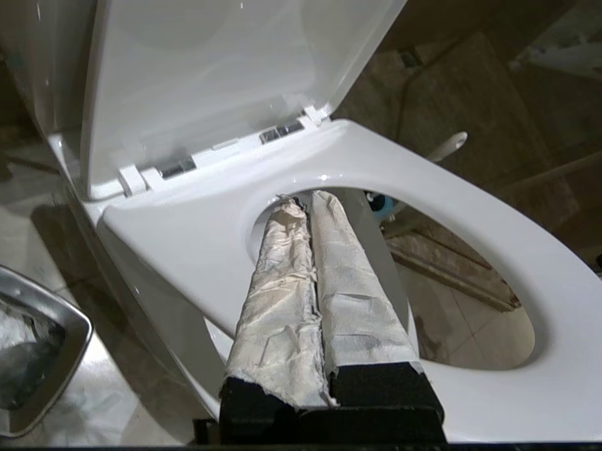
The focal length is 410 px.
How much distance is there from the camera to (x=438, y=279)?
1239 mm

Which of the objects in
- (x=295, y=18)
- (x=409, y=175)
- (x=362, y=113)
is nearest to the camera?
(x=295, y=18)

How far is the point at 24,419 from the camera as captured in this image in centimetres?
45.9

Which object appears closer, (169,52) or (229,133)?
(169,52)

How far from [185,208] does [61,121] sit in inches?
6.65

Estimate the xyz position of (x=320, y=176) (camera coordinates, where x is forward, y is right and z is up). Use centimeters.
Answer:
(51.8, 2.3, 6.2)

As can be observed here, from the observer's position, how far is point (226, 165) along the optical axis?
1.714 ft

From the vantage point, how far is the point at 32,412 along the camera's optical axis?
46.5 cm

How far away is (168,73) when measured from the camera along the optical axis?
14.66 inches

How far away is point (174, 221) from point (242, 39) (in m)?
0.197

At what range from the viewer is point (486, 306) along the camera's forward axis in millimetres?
1307

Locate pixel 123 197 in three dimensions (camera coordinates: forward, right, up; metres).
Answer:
(0.449, -0.203, 0.032)

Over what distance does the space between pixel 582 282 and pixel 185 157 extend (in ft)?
1.443

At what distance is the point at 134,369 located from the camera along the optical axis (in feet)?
2.626

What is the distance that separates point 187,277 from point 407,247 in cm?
95.1

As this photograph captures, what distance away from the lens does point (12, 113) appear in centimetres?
79.0

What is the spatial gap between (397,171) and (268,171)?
0.163 m

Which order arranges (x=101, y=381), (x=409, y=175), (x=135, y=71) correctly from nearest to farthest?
1. (x=135, y=71)
2. (x=409, y=175)
3. (x=101, y=381)

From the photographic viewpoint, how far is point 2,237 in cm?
75.8

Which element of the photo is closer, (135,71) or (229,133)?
(135,71)

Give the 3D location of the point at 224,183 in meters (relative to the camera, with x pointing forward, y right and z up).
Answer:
(0.490, -0.094, 0.051)

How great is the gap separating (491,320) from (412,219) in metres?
0.512

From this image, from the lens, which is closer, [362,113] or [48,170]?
[48,170]
